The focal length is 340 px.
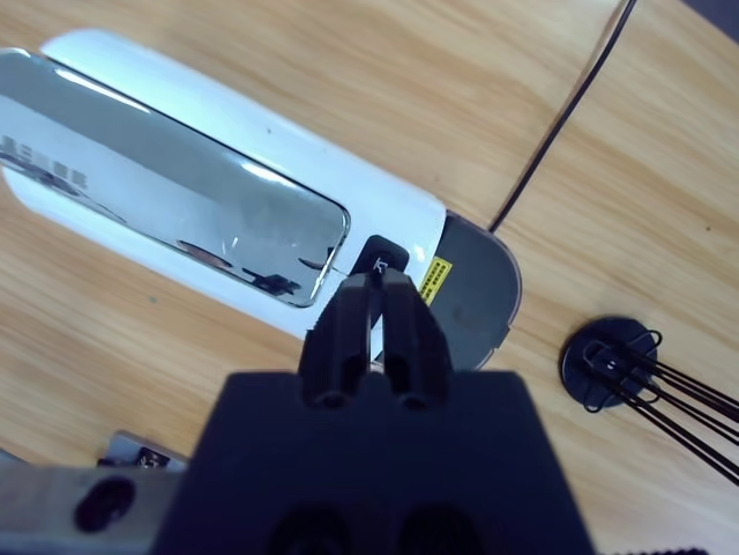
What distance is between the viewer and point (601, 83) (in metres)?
0.34

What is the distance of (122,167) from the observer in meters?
0.14

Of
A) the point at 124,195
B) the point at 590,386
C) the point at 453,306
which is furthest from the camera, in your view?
the point at 590,386

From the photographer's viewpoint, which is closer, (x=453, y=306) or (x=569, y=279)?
(x=453, y=306)

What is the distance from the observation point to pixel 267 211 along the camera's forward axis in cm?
14.3

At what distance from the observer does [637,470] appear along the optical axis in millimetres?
427

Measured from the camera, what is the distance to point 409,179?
1.155 feet

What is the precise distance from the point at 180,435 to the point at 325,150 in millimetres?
401

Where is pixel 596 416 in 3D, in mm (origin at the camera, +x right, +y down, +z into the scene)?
(263, 149, 411)

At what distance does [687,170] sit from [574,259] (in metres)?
0.15

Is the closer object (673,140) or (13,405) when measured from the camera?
(673,140)

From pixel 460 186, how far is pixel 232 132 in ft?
0.85

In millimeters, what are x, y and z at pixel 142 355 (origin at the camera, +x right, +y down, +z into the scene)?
(-265, 70, 385)

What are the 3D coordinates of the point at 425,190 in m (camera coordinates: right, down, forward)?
(0.049, -0.106, 0.354)

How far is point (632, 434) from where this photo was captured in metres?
0.42

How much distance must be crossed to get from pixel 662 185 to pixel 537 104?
0.16 meters

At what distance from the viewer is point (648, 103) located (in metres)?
0.34

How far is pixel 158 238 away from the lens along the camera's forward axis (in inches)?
5.84

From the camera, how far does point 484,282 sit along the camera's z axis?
20.4 centimetres

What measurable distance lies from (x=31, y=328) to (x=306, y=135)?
43.5cm

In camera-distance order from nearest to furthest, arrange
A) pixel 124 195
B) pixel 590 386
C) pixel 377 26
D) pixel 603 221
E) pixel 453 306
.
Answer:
pixel 124 195 < pixel 453 306 < pixel 377 26 < pixel 603 221 < pixel 590 386

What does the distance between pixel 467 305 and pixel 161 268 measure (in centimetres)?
16.3
